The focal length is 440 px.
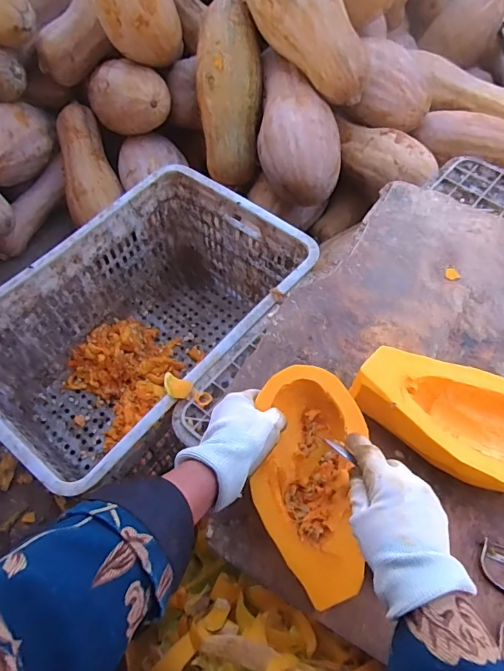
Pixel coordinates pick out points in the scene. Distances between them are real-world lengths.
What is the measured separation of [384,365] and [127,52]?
79.1 centimetres

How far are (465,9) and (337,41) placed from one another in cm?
46.0

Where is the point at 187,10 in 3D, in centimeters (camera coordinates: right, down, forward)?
(-14.7, -72.1, 103.4)

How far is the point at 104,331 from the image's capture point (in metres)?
0.883

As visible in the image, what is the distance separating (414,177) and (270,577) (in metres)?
0.751

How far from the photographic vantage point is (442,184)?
0.771m

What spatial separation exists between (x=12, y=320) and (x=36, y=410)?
0.222 metres

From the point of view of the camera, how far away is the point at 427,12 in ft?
3.942

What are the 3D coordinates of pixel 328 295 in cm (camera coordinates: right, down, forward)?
(10.5, -5.3, 62.8)

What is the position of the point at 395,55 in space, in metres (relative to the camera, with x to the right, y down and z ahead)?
(0.277, -0.543, 0.916)

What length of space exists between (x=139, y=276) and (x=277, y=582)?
642 mm

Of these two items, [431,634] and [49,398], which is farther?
[49,398]

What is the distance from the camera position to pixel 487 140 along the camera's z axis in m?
0.945

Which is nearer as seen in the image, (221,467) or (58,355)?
(221,467)

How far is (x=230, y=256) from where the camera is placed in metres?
0.892

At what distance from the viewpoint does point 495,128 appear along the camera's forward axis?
37.47 inches

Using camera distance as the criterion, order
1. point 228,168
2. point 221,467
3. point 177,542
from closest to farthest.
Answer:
point 177,542, point 221,467, point 228,168

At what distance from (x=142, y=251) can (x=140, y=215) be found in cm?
8.1

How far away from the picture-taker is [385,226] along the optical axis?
697 millimetres

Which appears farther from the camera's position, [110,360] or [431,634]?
[110,360]

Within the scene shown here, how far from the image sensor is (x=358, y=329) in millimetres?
603

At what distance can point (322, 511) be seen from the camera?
445 mm

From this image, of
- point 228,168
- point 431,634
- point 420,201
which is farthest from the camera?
point 228,168
